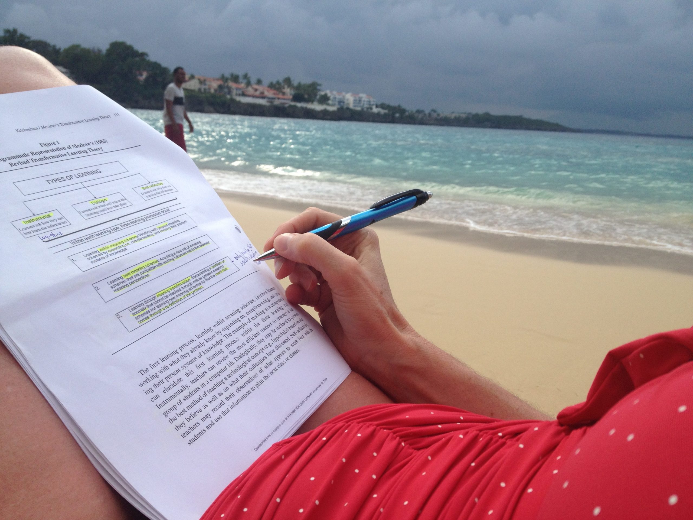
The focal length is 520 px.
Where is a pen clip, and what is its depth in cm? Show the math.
Location: (396, 197)
Edges: (369, 208), (422, 190)
Size in pixels = √((422 - 369)² + (208 - 190)²) = 56 px
Real size ≈ 4.0 cm
Distance from the camera = focal length × real size / size in pixels = 520 × 4.0 / 56 = 37.1 cm
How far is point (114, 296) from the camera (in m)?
0.241
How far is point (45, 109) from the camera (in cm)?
26.7
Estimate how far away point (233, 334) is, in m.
0.267
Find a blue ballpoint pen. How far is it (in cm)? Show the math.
Location: (365, 217)
Edges: (254, 260), (430, 192)
Size in pixels = √((430 - 254)² + (260 - 192)²) = 189 px
Real size ≈ 13.0 cm
Distance from the camera = focal length × real size / size in pixels = 520 × 13.0 / 189 = 35.8 cm
